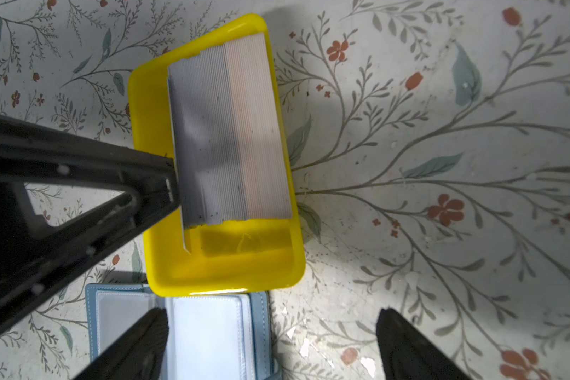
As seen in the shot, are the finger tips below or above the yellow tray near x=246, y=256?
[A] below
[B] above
[A]
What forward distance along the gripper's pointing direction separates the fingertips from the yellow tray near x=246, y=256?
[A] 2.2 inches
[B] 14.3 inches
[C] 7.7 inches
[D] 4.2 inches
[A]
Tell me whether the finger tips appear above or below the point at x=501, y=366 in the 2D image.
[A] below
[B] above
[B]
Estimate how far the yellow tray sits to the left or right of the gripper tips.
Left: 0.8 inches.
